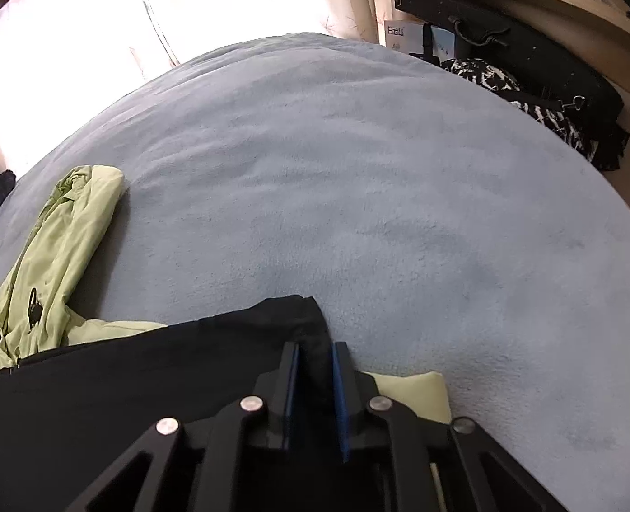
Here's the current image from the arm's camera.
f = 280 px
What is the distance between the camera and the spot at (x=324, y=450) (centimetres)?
8.8

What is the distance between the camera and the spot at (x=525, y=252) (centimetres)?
12.4

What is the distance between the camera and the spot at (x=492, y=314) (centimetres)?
10.8

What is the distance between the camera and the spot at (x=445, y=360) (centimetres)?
10.1

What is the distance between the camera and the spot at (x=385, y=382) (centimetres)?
9.4

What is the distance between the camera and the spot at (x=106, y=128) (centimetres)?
43.1

